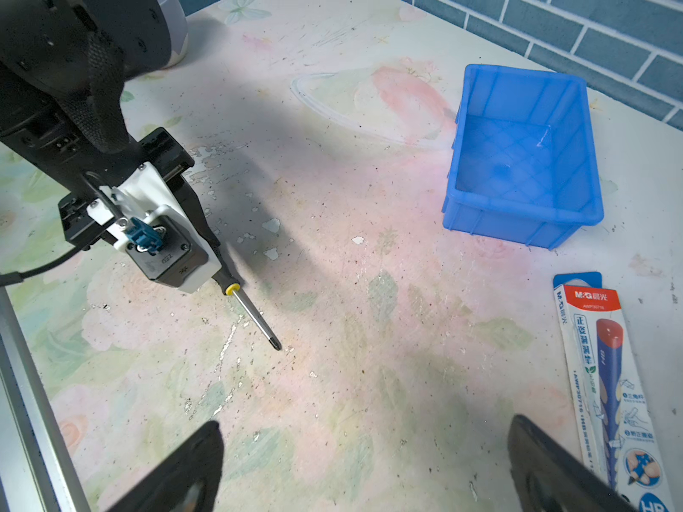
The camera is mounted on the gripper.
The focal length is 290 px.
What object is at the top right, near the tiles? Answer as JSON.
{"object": "blue plastic bin"}
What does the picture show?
A black robot gripper holds a screwdriver over a worn floral surface, with a blue plastic bin and a packaged pen or pencil set to the right.
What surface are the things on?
They are on a worn, pale tabletop with a faded floral pattern.
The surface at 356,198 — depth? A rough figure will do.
35 cm.
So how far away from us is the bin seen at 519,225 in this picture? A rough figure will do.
27 cm.
